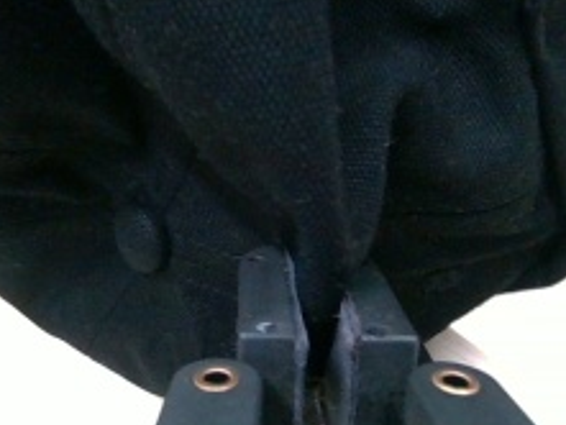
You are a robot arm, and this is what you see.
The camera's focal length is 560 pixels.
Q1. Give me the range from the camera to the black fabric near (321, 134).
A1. Looks like 7.6 cm.

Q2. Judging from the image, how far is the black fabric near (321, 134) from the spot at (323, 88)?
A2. Just about 0.6 cm.

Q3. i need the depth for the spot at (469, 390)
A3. It's roughly 6.7 cm from the lens.

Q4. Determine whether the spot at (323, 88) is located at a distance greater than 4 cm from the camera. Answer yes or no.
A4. yes

